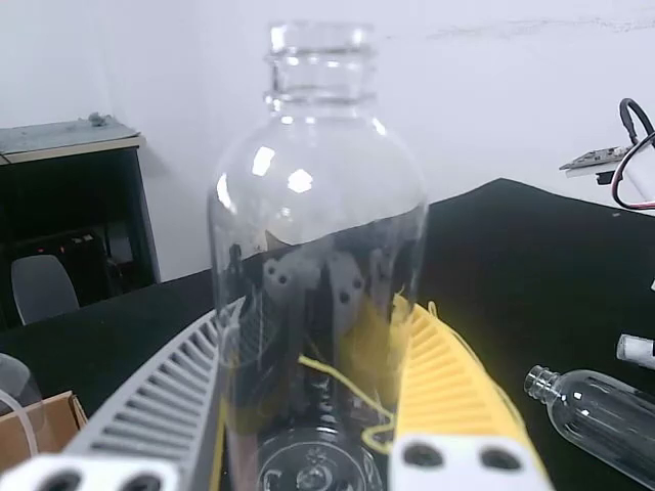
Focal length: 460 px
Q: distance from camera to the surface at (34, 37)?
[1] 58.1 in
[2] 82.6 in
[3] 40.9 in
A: 3
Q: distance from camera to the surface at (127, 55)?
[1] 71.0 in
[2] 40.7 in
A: 2
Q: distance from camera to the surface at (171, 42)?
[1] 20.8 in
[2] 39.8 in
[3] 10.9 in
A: 2
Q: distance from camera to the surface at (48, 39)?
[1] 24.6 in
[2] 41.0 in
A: 2
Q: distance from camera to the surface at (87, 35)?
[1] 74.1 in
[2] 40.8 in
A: 2
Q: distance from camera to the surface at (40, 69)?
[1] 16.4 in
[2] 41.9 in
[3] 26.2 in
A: 2
